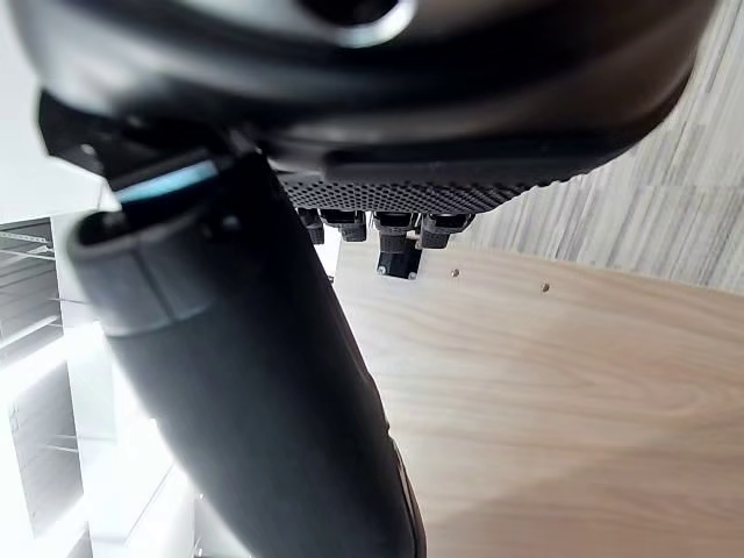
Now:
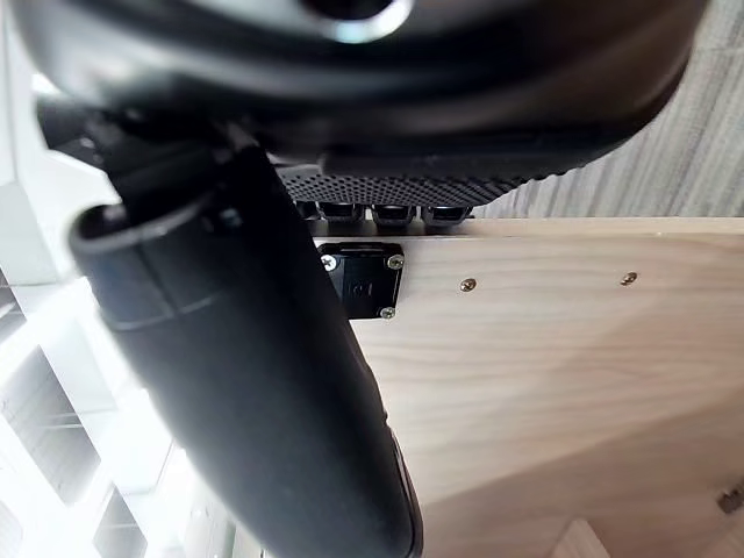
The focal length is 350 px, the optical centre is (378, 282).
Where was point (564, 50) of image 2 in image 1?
on the gripper
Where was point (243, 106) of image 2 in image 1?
on the gripper
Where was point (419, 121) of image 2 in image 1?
on the gripper
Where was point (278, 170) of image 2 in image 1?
on the gripper
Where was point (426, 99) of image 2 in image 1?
on the gripper
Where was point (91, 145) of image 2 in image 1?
on the gripper
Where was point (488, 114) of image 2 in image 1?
on the gripper
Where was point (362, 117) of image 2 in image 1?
on the gripper
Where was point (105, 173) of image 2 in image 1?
on the gripper
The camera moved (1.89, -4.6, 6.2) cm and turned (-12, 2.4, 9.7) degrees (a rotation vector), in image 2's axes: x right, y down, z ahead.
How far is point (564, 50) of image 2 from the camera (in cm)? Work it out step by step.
Match in image 1: it moves with the camera, so can't triangulate
Estimated depth ≈ 5.0 cm
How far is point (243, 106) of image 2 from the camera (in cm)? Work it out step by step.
Match in image 1: it moves with the camera, so can't triangulate
Estimated depth ≈ 4.8 cm
